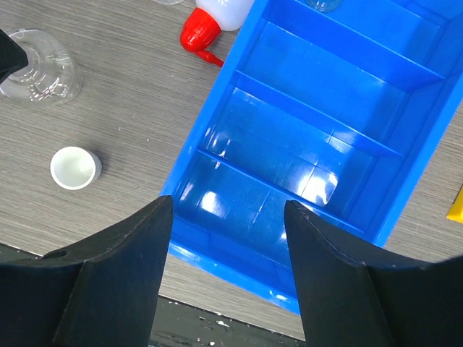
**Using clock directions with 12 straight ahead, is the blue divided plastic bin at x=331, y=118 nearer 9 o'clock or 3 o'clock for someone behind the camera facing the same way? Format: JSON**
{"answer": "3 o'clock"}

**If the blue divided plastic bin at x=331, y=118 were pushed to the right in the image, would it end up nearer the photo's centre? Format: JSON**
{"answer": "no"}

